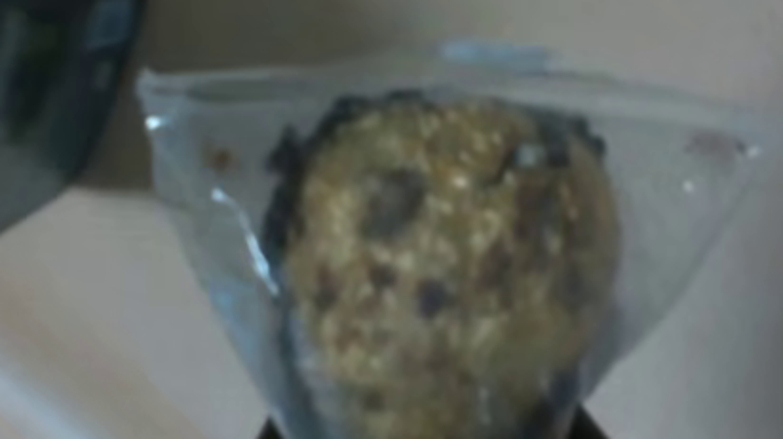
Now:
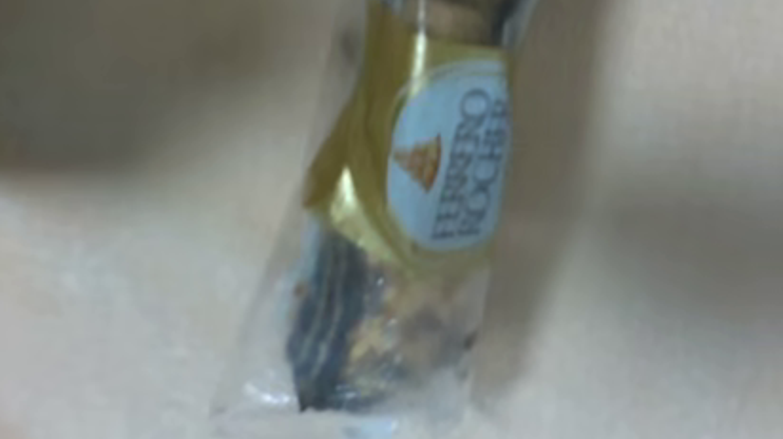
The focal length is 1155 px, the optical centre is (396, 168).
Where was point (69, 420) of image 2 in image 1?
[220, 400]
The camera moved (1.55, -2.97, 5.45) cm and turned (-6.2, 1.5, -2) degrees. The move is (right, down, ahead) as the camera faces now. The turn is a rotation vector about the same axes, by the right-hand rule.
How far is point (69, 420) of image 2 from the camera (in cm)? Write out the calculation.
In image 1: (220, 400)
Lens distortion: small
With the camera's turn undone = (220, 400) rotated by (6.2, -1.5, 2) degrees = (186, 266)
Shift in y = 266 - 420 = -154 px
Pixels from centre = 266 - 168 = 98 px
Depth = (focal length * move down - pixels from centre * move ahead) / shift = (1155 * (-2.97) - 98 * 5.45) / (-154) = (-3430.35 - 534.1) / (-154) = -3964.45 / (-154) = 25.7 cm
